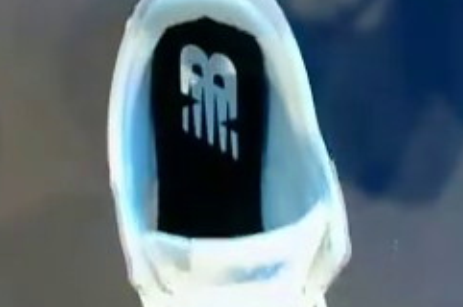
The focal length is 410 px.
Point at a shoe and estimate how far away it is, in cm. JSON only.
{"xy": [221, 171], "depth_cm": 21.6}
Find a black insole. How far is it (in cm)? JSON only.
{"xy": [210, 73], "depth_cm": 20.0}
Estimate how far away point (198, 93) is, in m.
0.203
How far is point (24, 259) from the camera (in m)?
0.253
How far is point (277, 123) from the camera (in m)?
0.195
